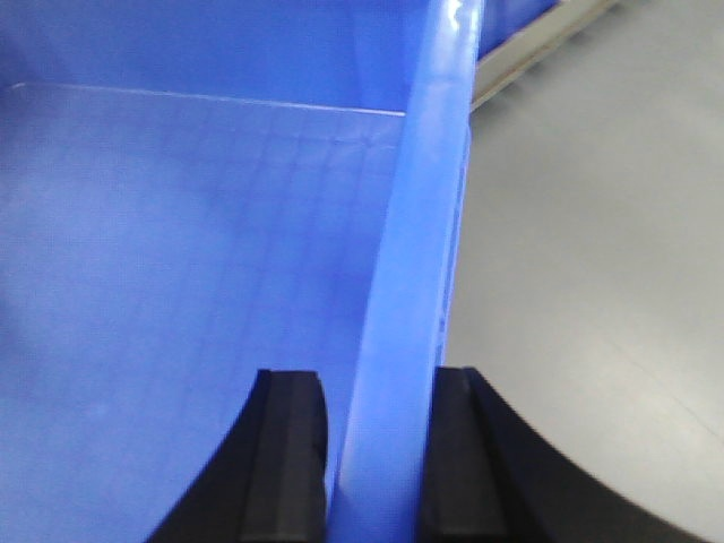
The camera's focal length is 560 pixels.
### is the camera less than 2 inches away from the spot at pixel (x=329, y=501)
No

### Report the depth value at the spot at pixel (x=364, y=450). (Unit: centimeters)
10.4 centimeters

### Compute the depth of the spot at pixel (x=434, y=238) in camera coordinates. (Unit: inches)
4.5 inches

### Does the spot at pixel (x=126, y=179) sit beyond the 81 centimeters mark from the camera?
No

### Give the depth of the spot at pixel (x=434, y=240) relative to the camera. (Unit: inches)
4.5 inches

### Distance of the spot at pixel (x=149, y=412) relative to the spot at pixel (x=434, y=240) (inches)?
8.4 inches

